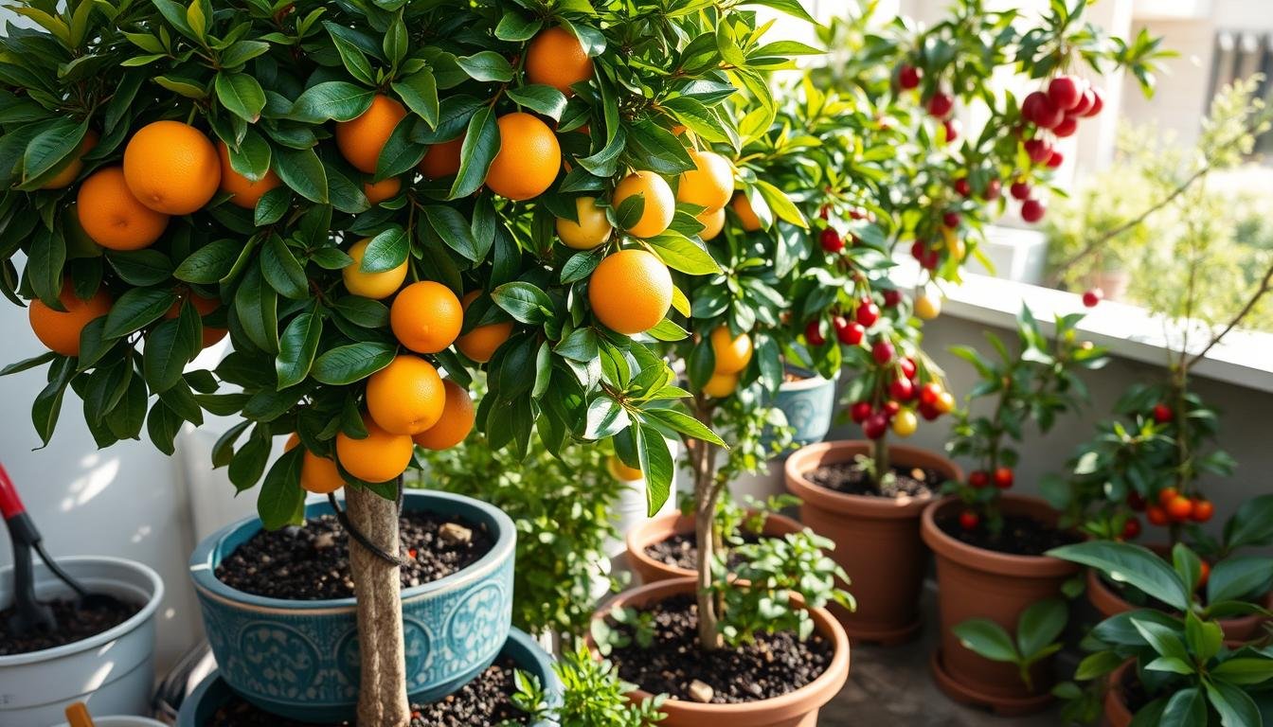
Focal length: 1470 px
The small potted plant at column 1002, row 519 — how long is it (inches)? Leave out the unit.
21

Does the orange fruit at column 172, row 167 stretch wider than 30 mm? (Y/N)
Y.

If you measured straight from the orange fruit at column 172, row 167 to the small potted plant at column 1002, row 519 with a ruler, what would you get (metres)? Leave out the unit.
1.37

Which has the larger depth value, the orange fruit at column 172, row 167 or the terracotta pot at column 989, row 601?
terracotta pot

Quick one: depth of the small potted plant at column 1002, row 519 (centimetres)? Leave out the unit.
207

